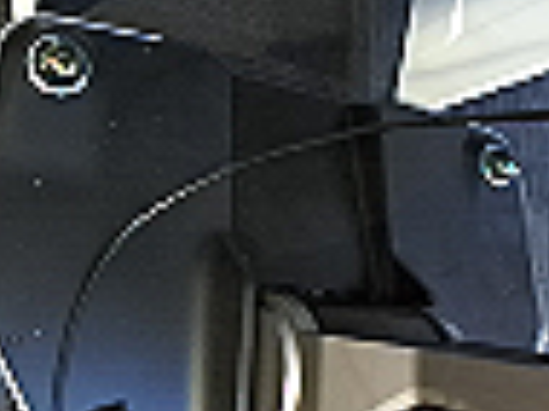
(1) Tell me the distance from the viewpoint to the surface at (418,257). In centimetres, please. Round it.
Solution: around 60 cm
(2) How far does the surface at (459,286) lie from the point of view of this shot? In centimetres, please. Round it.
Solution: around 62 cm
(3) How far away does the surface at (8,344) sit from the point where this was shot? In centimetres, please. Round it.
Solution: around 36 cm
